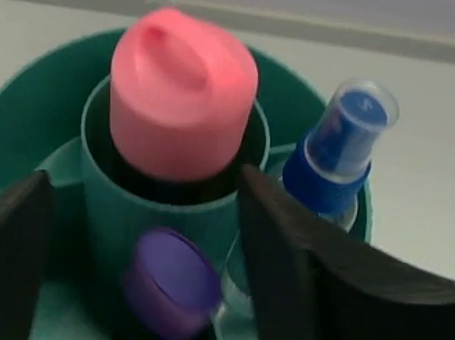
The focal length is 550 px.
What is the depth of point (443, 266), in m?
0.287
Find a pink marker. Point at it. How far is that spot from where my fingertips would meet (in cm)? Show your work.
Where the fingertips would meet: at (143, 183), depth ≈ 14.9 cm
Pink marker: at (182, 75), depth ≈ 15.0 cm
Ahead = object depth − fingertip depth = 15.0 − 14.9 = 0.1 cm
Right of the fingertips ≈ 1.1 cm
Down from the fingertips ≈ -3.0 cm
Total distance = √(ahead² + right² + down²) = √(0.1² + 1.1² + (-3.0)²) = 3.2 cm
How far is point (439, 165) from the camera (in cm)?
33.0
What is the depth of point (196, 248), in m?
0.174
